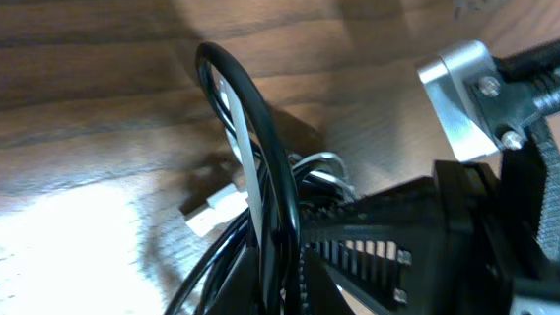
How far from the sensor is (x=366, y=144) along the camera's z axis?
0.661ft

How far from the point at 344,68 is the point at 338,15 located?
0.027 meters

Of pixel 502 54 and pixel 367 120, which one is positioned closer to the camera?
pixel 367 120

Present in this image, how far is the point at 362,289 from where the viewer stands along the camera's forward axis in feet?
0.464

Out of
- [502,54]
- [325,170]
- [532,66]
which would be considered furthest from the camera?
[502,54]

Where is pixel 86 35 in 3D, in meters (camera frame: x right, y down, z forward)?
(-0.063, -0.040, 0.103)

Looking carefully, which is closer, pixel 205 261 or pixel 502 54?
pixel 205 261

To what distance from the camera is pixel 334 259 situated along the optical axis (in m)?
0.146

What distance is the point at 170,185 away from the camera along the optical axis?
133mm

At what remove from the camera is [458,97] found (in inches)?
4.16

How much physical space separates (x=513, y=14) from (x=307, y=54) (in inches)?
9.42

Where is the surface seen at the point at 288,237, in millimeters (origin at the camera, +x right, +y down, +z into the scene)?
(2, 20, 81)

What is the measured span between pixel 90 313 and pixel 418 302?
0.130 meters

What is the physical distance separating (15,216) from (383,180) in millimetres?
197

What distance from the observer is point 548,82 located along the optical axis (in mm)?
96

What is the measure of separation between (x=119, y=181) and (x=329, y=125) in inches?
4.28

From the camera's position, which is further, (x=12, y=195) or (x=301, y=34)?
(x=301, y=34)

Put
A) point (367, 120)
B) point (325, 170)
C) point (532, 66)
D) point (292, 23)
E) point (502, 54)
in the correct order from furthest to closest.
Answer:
point (502, 54) → point (367, 120) → point (325, 170) → point (292, 23) → point (532, 66)

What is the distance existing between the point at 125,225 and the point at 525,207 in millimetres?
153

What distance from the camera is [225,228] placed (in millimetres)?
153

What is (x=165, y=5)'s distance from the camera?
0.375 ft

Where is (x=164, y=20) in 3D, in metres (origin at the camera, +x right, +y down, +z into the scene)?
(-0.042, -0.050, 0.115)

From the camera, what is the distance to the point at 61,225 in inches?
4.44
